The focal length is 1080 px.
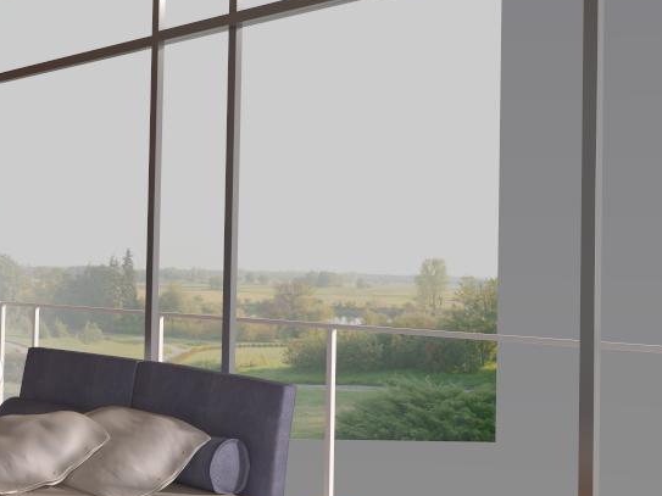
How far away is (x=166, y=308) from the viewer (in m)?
23.6

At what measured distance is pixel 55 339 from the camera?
23.3 meters

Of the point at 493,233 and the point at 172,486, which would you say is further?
the point at 493,233

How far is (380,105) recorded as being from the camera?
2433cm

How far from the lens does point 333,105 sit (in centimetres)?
2420

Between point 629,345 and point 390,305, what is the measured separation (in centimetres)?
2015

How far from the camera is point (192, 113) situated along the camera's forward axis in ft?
78.0

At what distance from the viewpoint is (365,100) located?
24.3m

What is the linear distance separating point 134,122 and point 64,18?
9.14 feet

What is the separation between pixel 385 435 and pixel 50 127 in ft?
33.0

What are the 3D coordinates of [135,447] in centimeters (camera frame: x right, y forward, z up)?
(-67, 367, -69)

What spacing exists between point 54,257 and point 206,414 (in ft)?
66.3

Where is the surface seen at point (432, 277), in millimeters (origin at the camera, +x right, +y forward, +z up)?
(2232, 24389, -649)

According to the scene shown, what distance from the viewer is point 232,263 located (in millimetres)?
4582

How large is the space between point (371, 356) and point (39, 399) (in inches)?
775

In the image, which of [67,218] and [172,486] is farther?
[67,218]

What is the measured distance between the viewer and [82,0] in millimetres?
23530

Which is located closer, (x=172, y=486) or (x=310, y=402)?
(x=172, y=486)

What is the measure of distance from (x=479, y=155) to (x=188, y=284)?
7122 millimetres

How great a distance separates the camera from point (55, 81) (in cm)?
2341

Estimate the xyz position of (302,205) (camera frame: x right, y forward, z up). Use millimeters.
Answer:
(-630, 24067, 949)
